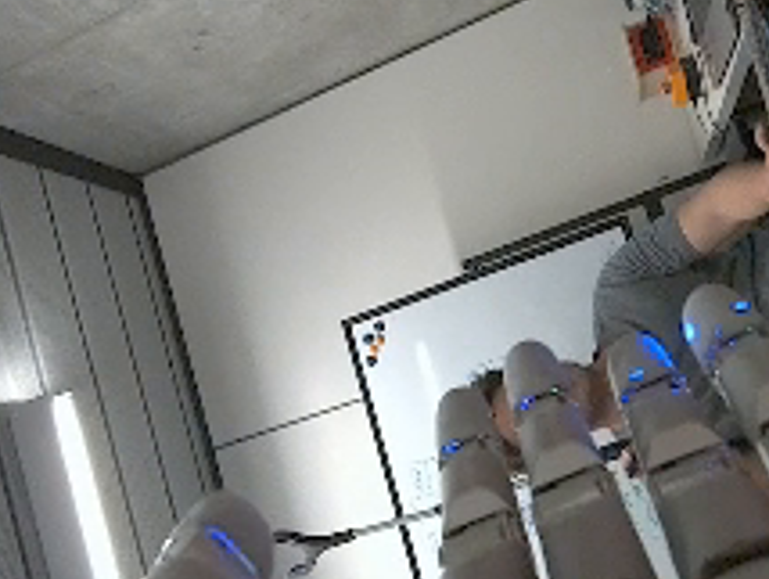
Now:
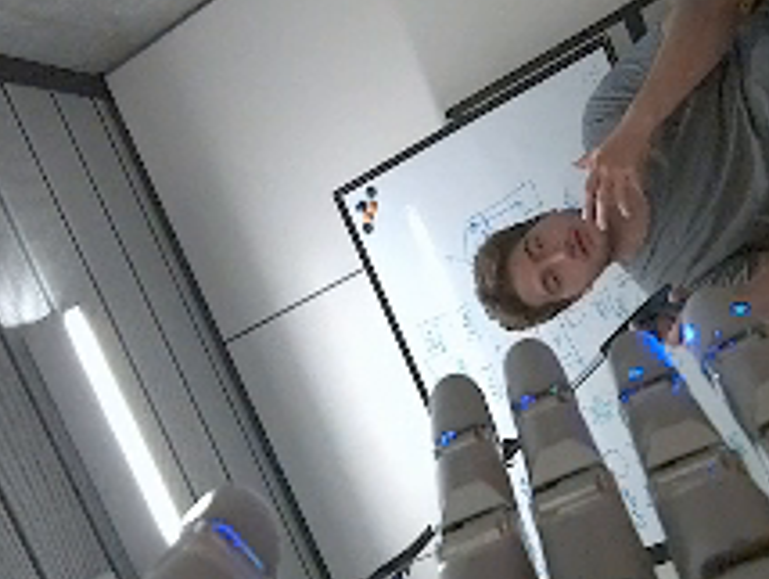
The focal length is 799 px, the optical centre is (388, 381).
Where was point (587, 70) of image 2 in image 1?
[604, 243]
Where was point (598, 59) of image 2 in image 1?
[615, 235]
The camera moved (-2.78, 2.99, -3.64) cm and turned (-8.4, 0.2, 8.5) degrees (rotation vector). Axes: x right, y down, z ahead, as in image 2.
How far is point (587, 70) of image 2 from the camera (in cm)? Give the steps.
In image 1: (604, 243)
Lens distortion: small, but non-square pixels can throw off triangulation
Depth ≈ 179.9 cm
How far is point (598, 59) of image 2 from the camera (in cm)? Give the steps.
In image 1: (615, 235)
Lens distortion: small, but non-square pixels can throw off triangulation
Depth ≈ 179.8 cm
